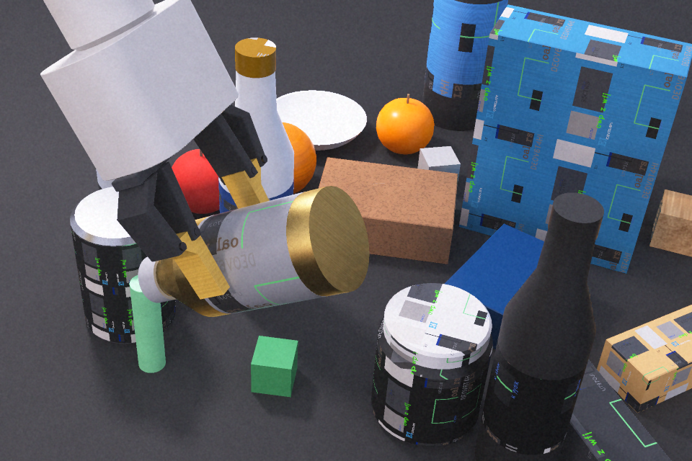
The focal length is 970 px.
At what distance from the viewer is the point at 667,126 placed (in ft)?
2.59

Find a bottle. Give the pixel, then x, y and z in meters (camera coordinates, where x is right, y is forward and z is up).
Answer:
[543,343], at (0.124, 0.605, -0.070)

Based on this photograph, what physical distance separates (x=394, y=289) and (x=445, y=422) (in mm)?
182

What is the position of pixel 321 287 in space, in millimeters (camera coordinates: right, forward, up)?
(-13, 523, -31)

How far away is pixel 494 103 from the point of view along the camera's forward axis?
0.84 meters

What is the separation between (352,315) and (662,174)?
0.40m

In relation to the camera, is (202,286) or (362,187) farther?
(362,187)

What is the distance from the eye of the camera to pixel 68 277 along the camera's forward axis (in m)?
0.84

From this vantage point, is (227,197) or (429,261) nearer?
(227,197)

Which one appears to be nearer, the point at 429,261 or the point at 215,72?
the point at 215,72

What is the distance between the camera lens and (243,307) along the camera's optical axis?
55.9 centimetres

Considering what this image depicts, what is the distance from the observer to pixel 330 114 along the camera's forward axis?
1063mm

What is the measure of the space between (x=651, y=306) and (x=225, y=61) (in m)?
0.58

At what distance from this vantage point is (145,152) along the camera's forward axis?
494 mm

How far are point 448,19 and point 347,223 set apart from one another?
50.5 cm

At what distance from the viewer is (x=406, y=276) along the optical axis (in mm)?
868

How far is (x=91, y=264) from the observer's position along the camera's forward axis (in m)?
0.73

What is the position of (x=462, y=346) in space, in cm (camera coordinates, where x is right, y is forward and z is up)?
(8.0, 66.6, -7.9)
